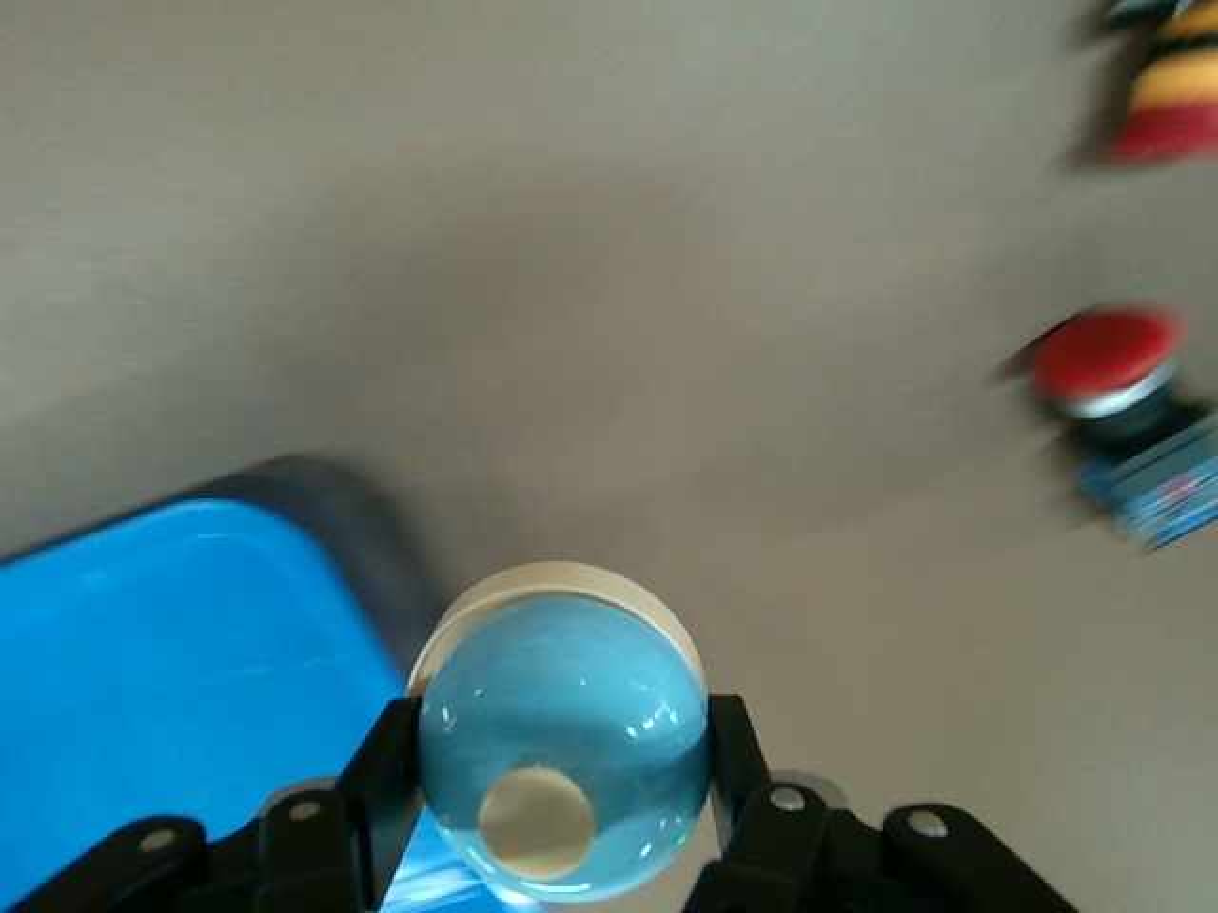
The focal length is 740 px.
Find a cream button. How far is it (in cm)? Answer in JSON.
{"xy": [537, 824], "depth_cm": 12.2}
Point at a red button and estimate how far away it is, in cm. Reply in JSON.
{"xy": [1114, 364], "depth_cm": 22.4}
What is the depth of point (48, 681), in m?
0.300
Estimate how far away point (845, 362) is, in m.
0.251
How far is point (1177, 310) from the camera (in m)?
0.245
